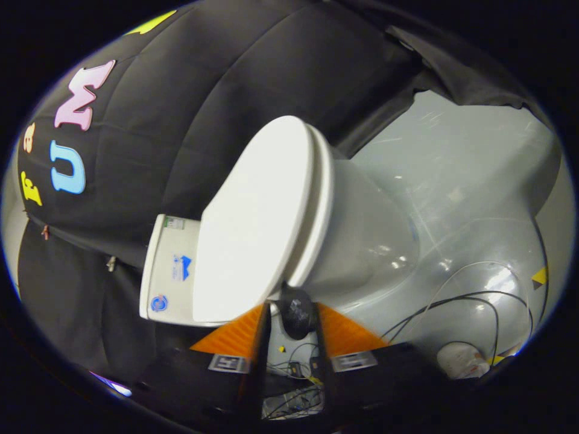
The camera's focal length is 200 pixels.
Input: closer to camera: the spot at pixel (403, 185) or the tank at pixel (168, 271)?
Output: the tank at pixel (168, 271)
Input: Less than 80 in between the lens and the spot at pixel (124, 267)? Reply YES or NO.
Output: YES
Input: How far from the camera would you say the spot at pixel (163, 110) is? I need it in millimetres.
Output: approx. 465 mm
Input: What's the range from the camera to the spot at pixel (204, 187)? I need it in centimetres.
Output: approx. 77.6 cm
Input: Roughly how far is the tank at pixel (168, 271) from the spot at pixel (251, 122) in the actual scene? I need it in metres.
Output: approx. 0.598 m
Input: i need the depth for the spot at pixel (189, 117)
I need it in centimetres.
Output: approx. 52.3 cm
